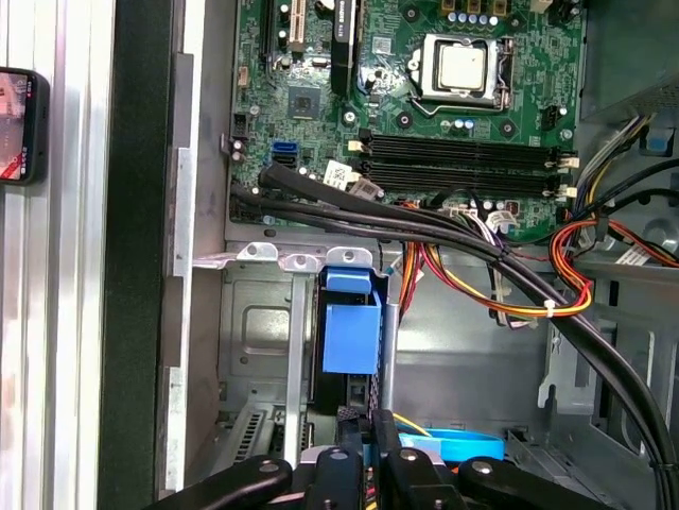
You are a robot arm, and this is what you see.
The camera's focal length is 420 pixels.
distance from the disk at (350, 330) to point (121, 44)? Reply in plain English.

I'd say 12 centimeters.

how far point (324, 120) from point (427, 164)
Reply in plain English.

My estimate is 8 centimeters.

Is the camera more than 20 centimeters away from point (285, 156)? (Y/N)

Y

